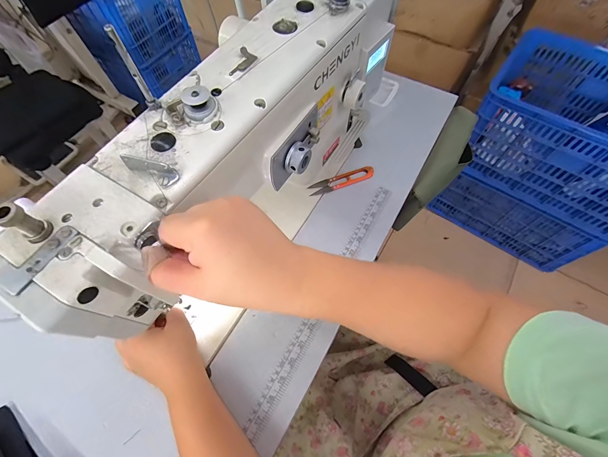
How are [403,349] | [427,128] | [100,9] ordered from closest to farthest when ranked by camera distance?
1. [403,349]
2. [427,128]
3. [100,9]

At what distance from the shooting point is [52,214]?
0.219m

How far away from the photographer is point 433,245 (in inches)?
50.51

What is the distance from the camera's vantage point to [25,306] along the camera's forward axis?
0.192 m

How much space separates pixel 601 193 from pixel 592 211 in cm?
7.5

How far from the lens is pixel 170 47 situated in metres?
1.472

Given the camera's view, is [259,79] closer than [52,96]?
Yes

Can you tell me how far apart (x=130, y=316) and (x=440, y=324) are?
284 mm

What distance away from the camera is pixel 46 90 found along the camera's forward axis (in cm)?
117.6

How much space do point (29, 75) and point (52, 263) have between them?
1.452 meters

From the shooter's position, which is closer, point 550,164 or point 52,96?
point 550,164

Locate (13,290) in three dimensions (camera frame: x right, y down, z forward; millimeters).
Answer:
(-195, 41, 194)

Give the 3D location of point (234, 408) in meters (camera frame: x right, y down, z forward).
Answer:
(-0.087, 0.224, 0.360)

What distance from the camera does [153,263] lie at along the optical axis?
0.196 m

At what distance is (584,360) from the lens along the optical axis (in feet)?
0.640

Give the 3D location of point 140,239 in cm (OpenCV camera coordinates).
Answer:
(-12.3, 0.8, 21.7)

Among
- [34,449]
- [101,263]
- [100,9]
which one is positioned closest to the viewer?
[101,263]

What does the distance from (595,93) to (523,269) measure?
702mm

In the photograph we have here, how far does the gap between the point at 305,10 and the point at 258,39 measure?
0.253 ft

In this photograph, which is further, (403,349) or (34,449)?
(34,449)

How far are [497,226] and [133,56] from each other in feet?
5.868

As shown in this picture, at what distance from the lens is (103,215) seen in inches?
8.69

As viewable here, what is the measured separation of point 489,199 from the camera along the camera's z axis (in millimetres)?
1145
